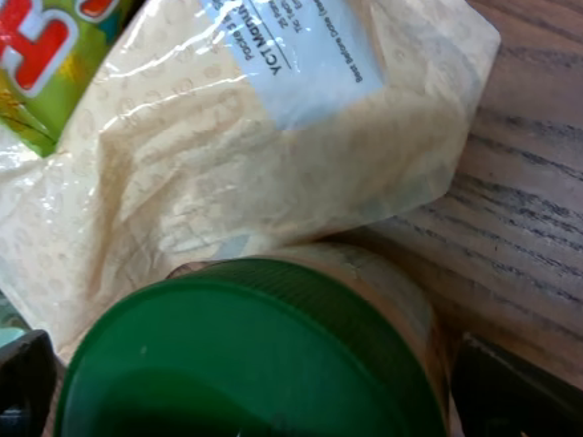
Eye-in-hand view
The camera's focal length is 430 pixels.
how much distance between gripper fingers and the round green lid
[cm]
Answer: 3.5 cm
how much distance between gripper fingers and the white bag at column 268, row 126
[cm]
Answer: 5.6 cm
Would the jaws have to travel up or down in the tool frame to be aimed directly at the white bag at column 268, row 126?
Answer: up
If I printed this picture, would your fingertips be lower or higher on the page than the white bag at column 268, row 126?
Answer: lower
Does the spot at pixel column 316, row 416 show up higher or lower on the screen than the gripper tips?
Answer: lower
